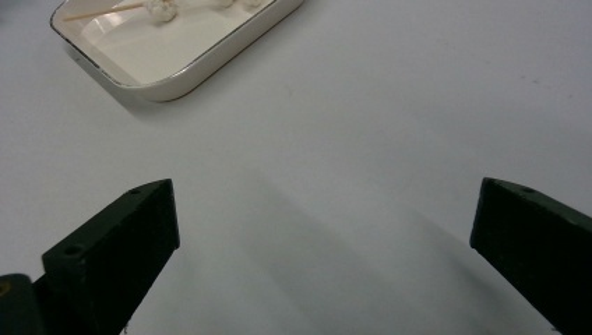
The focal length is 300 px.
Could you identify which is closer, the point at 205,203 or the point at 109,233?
the point at 109,233

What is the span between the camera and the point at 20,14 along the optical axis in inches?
10.55

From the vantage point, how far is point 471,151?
0.419ft

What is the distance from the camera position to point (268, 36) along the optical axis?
192 mm

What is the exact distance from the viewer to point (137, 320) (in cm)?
11.3

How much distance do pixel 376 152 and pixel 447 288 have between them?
6.0 centimetres

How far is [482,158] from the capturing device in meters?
0.125

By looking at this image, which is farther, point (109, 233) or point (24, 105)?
point (24, 105)

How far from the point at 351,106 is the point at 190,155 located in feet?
0.274

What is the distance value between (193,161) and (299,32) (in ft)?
0.343

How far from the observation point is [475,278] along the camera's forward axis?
103mm

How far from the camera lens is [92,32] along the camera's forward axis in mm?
228

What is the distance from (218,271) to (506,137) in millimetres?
132

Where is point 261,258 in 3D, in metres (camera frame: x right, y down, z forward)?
(-0.013, 0.036, 0.118)

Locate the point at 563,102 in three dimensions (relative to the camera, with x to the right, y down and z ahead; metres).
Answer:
(0.118, -0.029, 0.133)

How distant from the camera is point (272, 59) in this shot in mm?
180

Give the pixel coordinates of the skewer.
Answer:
(159,9)

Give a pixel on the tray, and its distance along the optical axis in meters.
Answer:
[189,74], 0.162 meters
